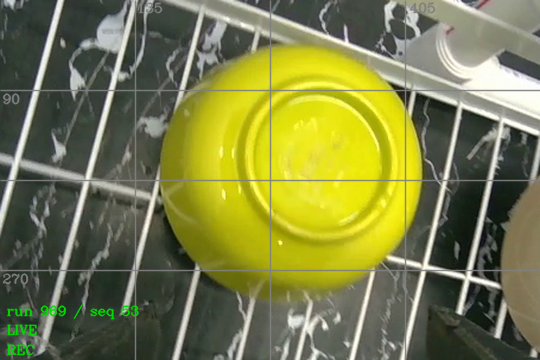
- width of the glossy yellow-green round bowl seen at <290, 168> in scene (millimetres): 103
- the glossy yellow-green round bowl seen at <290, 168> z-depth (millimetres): 183
